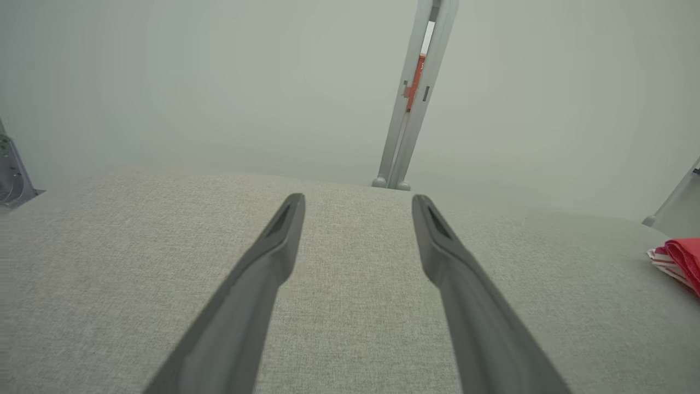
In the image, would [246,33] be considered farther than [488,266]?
Yes

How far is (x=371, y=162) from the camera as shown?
2.379ft

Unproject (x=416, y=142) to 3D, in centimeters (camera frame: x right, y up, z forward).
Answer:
(17.6, 11.8, 69.6)

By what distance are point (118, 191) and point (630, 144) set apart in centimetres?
117.2

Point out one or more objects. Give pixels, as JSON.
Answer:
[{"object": "garment", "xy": [681, 260]}]

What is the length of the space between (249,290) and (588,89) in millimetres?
897

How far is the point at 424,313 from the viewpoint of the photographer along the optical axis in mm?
229

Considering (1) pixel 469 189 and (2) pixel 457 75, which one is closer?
(2) pixel 457 75

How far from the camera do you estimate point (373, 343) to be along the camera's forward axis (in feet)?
0.66

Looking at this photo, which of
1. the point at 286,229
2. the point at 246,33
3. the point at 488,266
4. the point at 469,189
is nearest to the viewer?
the point at 286,229

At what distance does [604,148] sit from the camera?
28.74 inches

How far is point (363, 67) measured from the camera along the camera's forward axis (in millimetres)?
608

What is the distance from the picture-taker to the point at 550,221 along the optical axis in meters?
0.43

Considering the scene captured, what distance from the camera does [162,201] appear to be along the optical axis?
1.013 feet

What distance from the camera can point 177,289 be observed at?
0.21 meters

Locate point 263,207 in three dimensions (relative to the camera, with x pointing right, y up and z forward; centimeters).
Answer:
(-10.4, -2.4, 32.6)

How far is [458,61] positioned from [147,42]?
68.7cm

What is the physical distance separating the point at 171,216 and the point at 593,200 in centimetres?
110.1
